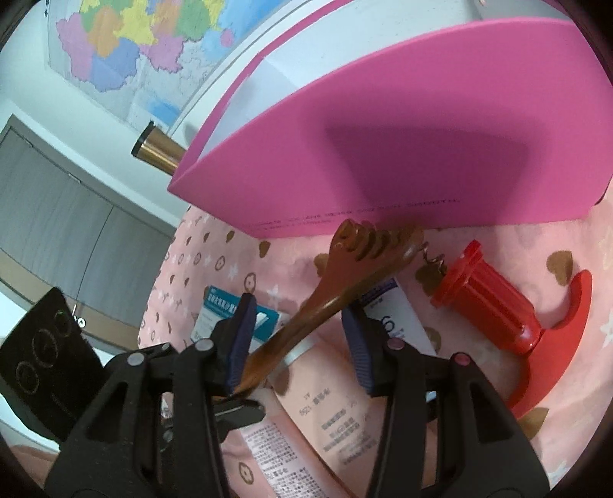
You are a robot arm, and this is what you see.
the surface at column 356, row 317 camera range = 9.1 cm
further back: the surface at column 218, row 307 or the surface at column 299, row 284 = the surface at column 218, row 307
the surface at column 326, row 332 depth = 13.9 cm
